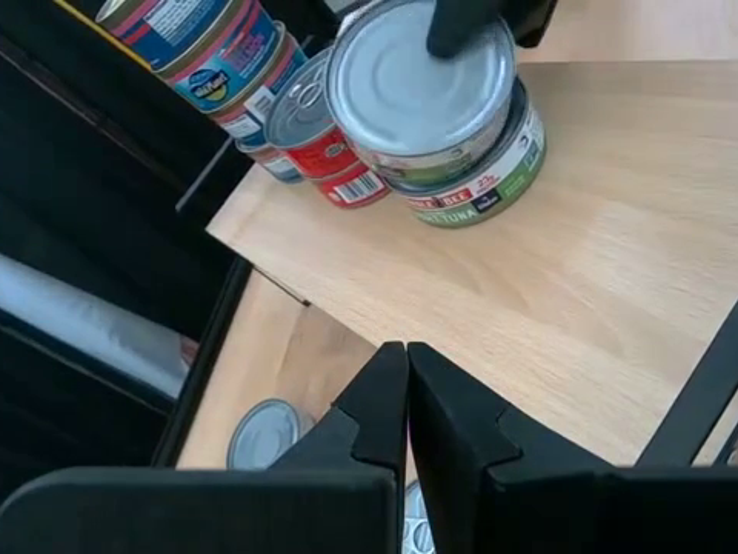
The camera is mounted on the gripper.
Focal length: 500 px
In this image, the depth of the surface at (x=688, y=353) is roughly 7.2 in.
From the camera's viewpoint, the farther of the surface at (x=180, y=462) and the surface at (x=212, y=163) is the surface at (x=180, y=462).
In the real scene, the surface at (x=212, y=163) and the surface at (x=189, y=120) are separated by 63.5 in, point to point.
The Euclidean distance from the surface at (x=168, y=176) to the surface at (x=180, y=462) measures 63.9 in.
In terms of distance to the camera, between the surface at (x=374, y=337) and the surface at (x=560, y=30) the larger belongs to the surface at (x=560, y=30).
Measured in 3D, the distance from the surface at (x=688, y=353) to the surface at (x=374, y=337) is 5.7 in.
